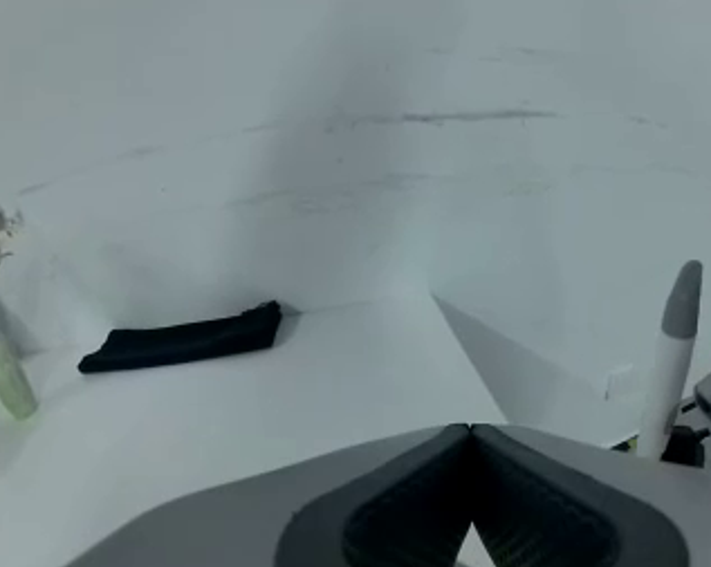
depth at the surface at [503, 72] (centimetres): 47.8
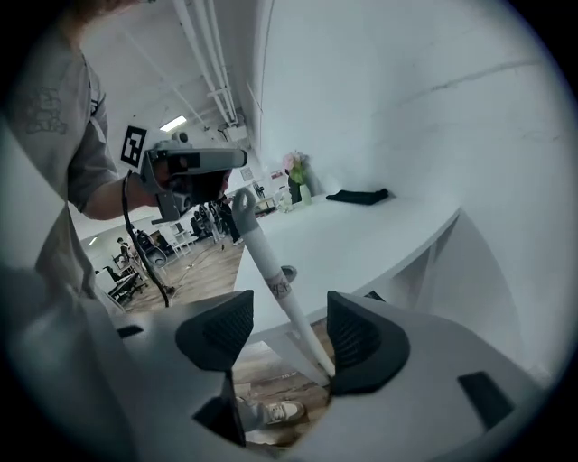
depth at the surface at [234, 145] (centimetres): 417.9
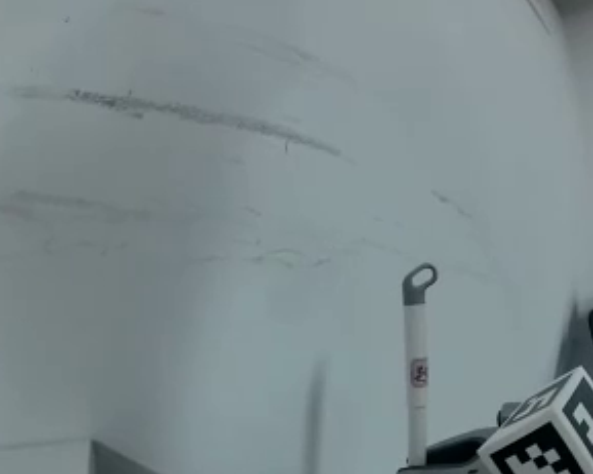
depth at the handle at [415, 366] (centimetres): 26.4
